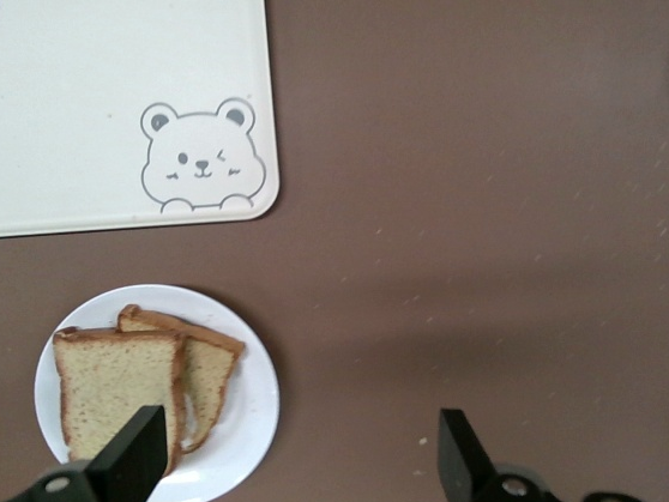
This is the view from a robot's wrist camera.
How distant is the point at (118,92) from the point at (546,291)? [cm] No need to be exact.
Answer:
Approximately 45 centimetres
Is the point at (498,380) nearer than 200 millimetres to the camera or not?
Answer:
No
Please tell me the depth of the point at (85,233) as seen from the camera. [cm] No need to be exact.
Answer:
Approximately 44 centimetres
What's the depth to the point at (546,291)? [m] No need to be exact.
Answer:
Approximately 0.46 metres
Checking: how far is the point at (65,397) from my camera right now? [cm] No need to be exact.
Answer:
Approximately 41 centimetres
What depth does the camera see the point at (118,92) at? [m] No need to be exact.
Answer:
Approximately 0.42 metres
